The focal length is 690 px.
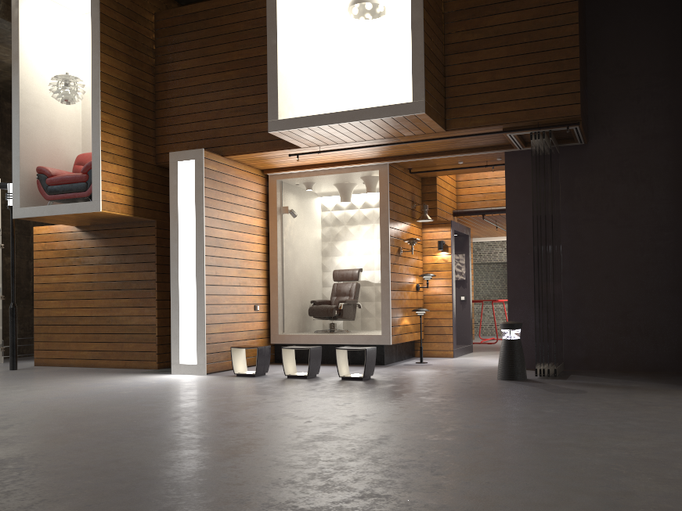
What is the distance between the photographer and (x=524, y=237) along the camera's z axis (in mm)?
9629

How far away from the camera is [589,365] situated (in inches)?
362

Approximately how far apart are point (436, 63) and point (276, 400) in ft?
14.6

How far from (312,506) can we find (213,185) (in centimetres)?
710

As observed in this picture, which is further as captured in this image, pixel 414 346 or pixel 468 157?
pixel 414 346

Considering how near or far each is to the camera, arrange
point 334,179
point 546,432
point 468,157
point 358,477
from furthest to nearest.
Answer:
point 334,179 → point 468,157 → point 546,432 → point 358,477

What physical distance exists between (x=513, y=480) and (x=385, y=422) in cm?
191

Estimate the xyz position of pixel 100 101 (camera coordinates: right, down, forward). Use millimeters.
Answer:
(-3230, -2068, 9439)

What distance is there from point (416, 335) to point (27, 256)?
7.78 metres

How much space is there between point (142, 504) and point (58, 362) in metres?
8.56

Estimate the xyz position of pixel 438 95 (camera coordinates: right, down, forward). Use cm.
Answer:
(117, -193, 845)

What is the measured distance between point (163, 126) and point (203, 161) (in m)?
1.36

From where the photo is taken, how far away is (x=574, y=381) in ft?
26.0

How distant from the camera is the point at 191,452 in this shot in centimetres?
438

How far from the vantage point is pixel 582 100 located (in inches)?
330

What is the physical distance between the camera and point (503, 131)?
8504mm

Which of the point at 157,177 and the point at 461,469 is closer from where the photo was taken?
the point at 461,469

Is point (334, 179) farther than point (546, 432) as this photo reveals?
Yes

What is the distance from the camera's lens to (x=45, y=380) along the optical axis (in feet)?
29.2

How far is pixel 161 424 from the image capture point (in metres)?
5.45

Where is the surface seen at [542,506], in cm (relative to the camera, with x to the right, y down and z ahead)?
(91, 114, 310)

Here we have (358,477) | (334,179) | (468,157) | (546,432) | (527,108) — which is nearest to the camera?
(358,477)

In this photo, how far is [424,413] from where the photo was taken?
5787 mm
